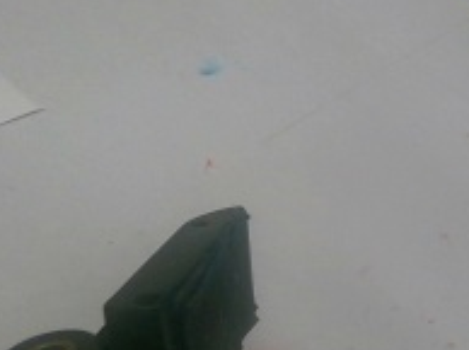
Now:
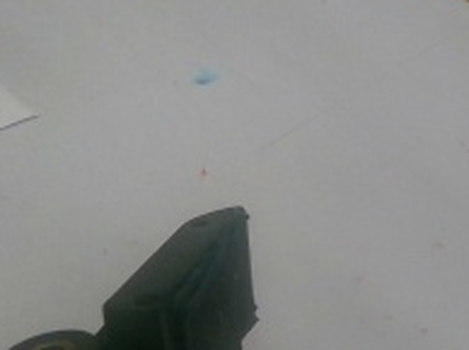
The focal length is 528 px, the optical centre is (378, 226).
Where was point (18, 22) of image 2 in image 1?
[22, 14]
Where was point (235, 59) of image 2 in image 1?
[240, 51]
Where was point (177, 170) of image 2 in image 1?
[182, 161]
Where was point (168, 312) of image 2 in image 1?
on the gripper
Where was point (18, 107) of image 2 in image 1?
[23, 98]
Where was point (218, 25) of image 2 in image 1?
[222, 17]
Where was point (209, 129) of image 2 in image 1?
[213, 120]
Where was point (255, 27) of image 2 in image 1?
[259, 19]
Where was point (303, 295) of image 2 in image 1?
[309, 286]
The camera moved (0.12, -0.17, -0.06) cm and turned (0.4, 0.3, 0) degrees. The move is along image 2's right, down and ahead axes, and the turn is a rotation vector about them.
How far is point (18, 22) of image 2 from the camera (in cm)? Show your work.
Same point in image 1: (22, 14)
Lens distortion: too large to triangulate
Depth: about 21.5 cm
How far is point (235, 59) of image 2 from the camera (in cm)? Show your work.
Same point in image 1: (240, 51)
Lens distortion: small
Without the rotation = (240, 51) rotated by (-0.4, -0.3, 0) degrees = (237, 55)
Parallax in y = 55 - 59 = -4 px, too small to triangulate
Depth: about 25.6 cm
